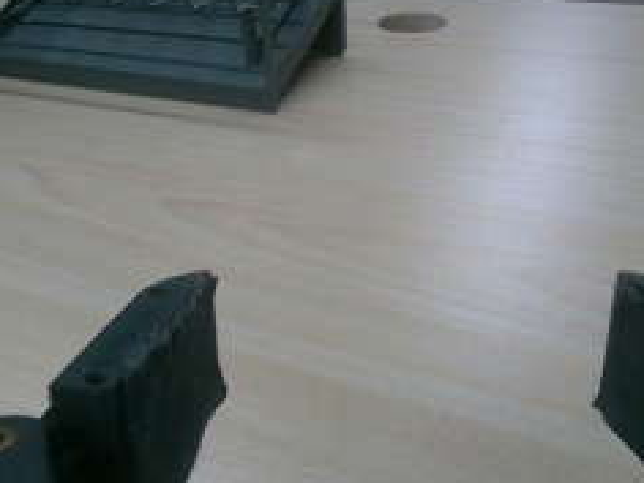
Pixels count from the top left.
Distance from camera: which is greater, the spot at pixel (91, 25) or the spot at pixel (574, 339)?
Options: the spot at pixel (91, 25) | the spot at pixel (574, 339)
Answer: the spot at pixel (91, 25)
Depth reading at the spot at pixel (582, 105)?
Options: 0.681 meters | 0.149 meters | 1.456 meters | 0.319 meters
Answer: 0.319 meters
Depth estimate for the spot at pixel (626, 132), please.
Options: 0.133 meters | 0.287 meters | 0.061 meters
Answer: 0.287 meters
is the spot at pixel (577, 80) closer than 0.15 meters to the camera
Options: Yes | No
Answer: No
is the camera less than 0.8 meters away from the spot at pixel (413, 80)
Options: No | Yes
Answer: Yes
